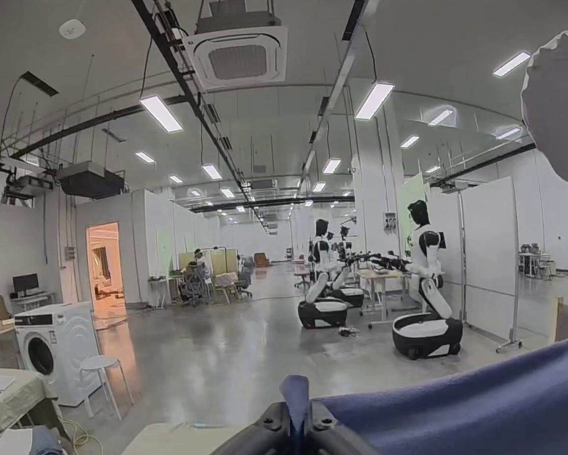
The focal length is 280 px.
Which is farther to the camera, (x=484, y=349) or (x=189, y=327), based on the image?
(x=189, y=327)

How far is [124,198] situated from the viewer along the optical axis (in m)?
6.72

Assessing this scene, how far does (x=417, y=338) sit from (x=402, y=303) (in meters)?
2.75

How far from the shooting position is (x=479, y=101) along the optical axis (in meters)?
6.45

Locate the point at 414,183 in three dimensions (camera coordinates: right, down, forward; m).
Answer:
(1.884, -0.715, 3.768)

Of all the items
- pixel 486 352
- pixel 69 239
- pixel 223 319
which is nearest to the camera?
pixel 486 352

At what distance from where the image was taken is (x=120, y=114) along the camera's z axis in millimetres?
4035

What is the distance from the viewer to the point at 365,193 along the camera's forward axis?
20.419 ft

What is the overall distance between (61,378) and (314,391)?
7.143 ft

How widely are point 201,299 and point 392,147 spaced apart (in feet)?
19.76

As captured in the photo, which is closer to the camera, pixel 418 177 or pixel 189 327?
pixel 418 177

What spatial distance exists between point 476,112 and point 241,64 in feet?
25.98

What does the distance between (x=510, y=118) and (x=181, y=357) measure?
11.07m

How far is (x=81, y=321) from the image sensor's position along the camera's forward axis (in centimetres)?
200.3

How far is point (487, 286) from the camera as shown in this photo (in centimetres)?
261.5

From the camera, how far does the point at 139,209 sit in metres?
6.69

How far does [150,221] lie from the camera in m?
6.93

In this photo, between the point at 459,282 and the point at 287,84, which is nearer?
the point at 459,282

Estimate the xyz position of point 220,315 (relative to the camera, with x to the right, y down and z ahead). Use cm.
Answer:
(-128.5, 171.4, 523.1)

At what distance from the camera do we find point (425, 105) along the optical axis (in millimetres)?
7074

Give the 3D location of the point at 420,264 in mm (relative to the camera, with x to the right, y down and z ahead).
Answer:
(1334, 318, 2489)

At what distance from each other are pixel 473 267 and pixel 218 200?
7.37m

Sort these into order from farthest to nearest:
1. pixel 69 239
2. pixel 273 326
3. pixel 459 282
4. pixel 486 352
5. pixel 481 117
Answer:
pixel 481 117
pixel 69 239
pixel 273 326
pixel 459 282
pixel 486 352
